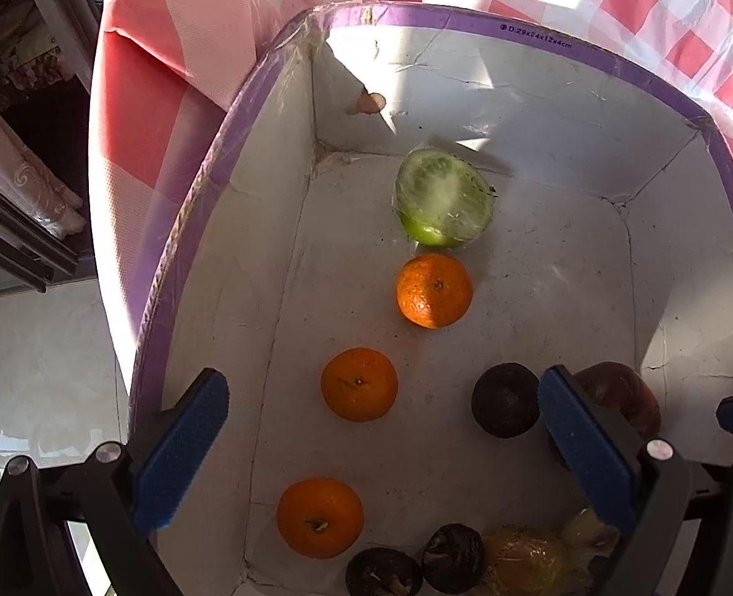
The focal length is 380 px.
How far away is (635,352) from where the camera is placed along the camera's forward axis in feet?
0.702

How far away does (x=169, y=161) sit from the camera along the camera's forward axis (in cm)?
11.2

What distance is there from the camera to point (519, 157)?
0.230 m

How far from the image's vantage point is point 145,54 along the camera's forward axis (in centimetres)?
8.1

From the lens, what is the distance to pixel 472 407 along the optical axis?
19.9cm

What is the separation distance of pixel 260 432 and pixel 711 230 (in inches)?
11.22

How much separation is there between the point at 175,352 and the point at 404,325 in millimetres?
136

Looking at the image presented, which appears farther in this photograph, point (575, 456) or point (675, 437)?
point (675, 437)

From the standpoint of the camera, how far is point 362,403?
0.596 feet

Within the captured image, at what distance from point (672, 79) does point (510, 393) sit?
0.434 m

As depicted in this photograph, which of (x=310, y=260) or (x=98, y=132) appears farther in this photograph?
(x=310, y=260)

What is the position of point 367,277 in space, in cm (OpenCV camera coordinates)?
(0.1, -1.2, 22.8)

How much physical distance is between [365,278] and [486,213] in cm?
8.2

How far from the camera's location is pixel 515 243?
23.5 centimetres

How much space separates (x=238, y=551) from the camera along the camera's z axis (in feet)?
0.564

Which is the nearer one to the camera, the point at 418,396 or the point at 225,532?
the point at 225,532

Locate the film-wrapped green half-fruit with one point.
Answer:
(444, 199)

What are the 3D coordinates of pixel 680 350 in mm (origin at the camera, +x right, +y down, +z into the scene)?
(190, 37, 173)
